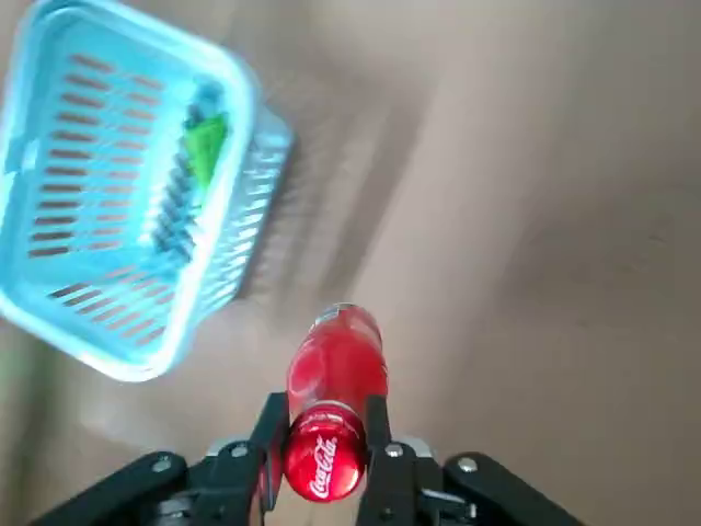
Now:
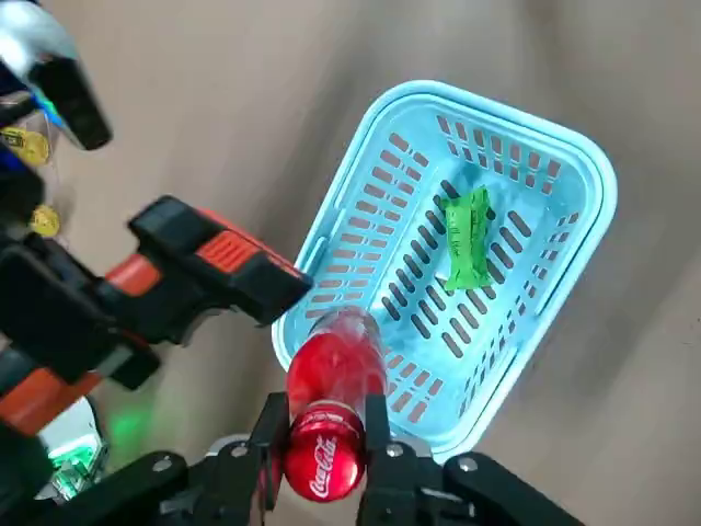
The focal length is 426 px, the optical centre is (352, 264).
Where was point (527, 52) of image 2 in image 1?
out of view
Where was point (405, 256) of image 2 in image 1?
[165, 188]
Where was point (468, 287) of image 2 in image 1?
hidden
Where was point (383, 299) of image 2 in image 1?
[151, 232]
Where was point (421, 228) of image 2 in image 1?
[175, 157]
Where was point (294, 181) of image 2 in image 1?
hidden
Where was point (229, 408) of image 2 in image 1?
[27, 356]
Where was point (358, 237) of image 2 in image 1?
[80, 170]
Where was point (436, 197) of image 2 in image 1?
[185, 123]
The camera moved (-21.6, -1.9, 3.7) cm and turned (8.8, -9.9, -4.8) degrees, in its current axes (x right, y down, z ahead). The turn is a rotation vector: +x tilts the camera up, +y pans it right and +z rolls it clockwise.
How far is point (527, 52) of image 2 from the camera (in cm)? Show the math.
Match in image 1: out of view, so can't triangulate
Depth by eye ≈ 51.7 cm
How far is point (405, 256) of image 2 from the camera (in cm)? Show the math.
Match in image 1: (165, 188)
Lens distortion: small
Without the rotation = (165, 188) rotated by (-8.8, 9.9, 4.8) degrees = (253, 245)
Parallax in x = 253 − 405 = -152 px
Pixels from centre = 253 − 352 = -99 px
Depth = (focal length × move right − pixels from centre × move ahead) / parallax = (426 × (-21.6) − (-99) × 3.7) / (-152) = (-9201.6 − (-366.3)) / (-152) = -8835.3 / (-152) = 58.1 cm
